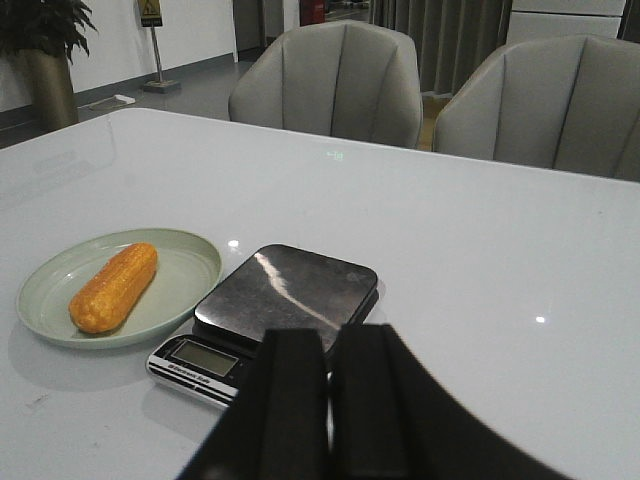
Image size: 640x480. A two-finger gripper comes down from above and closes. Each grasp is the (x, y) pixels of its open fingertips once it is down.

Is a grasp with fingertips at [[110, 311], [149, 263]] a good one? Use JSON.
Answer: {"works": false, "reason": "finger_hits_object"}

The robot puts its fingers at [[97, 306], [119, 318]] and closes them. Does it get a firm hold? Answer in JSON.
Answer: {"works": false, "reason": "too_narrow"}

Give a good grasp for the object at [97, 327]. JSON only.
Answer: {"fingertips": [[58, 316], [147, 321]]}

